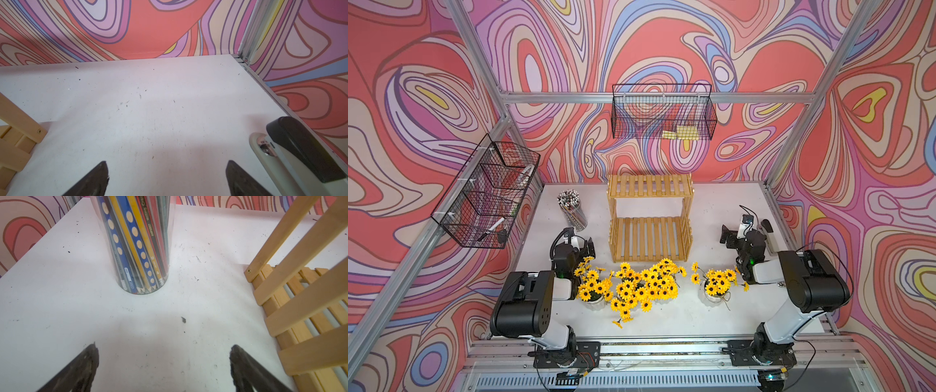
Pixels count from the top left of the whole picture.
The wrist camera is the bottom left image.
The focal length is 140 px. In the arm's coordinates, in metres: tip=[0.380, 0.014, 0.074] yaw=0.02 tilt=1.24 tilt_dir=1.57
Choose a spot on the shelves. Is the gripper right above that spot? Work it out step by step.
Shelves: at (304, 302)
Going straight down, the gripper lands at: (158, 372)
Offset right in the image ~ 0.140 m
Offset up in the image ~ 0.045 m
Image right, in the arm's axes = (cos(yaw), sin(yaw)) = (cos(0.02), sin(0.02)) = (1.000, 0.020)
Image up, in the arm's axes = (-sin(yaw), cos(yaw)) = (-0.020, 1.000)
Move = offset right * image right + offset up * image up = 0.140 * (1.000, 0.020) + 0.045 * (-0.020, 1.000) = (0.139, 0.048) m
Goal = tip + move = (0.380, 0.014) + (0.139, 0.048) = (0.519, 0.062) m
Length of the move = sqrt(0.139**2 + 0.048**2) = 0.147 m
Lined up (within 0.02 m)? 0.147 >= 0.02, so no
